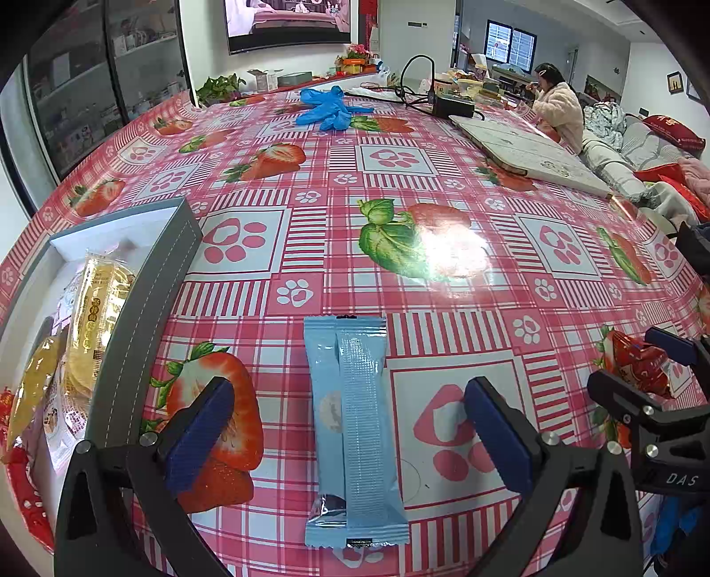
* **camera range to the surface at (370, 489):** 77 mm
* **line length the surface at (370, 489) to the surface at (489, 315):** 105 mm
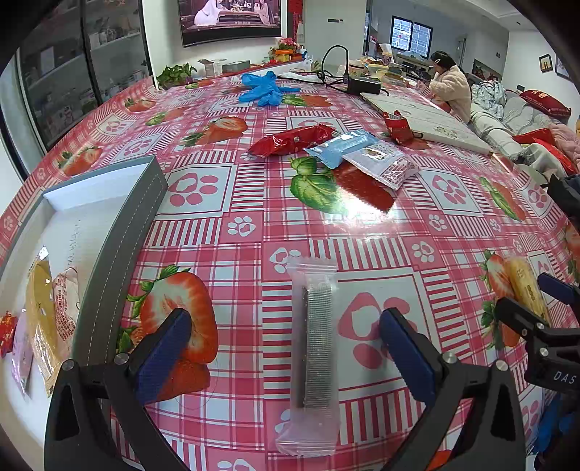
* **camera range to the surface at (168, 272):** 127 mm
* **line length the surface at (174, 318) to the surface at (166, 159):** 192 mm
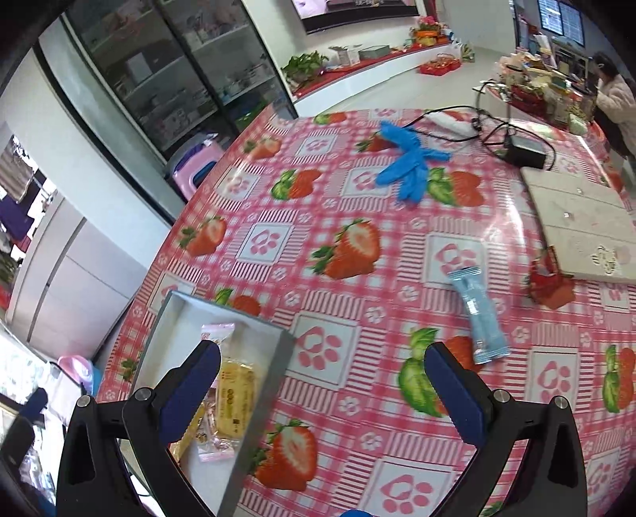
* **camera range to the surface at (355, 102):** 1618 mm
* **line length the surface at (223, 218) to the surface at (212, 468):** 382 mm
